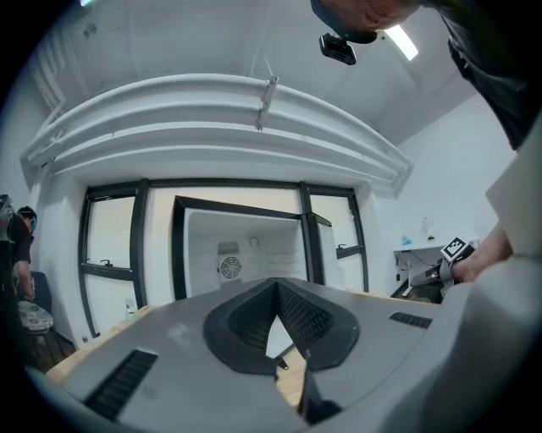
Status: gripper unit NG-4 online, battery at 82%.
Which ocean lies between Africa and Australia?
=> The Indian Ocean
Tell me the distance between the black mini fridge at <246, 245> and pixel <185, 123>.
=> 100.0 centimeters.
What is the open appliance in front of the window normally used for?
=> Keeping food and drinks cold
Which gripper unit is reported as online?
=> NG-4
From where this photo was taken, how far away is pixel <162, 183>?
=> 97.3 centimeters.
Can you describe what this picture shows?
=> A wide fisheye view from a gripper shows its dark textured fingers in front of an open mini fridge in a white room, with large pipes overhead and people at the left and right edges.
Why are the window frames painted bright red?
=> The window frames are not red; they are black.
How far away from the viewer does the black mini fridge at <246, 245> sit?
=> 52.2 centimeters.
